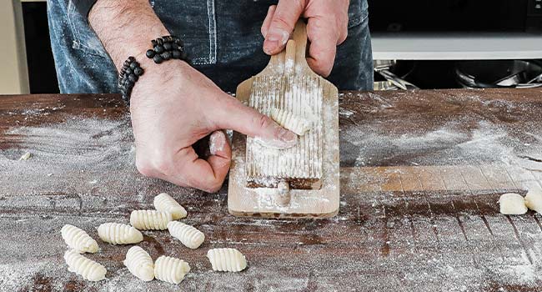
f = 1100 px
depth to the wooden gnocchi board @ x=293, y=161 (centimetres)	89.3
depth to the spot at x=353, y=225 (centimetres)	88.6
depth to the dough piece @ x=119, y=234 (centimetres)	86.4
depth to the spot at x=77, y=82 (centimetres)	116.0
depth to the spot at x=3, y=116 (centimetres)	105.6
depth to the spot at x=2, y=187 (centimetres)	94.2
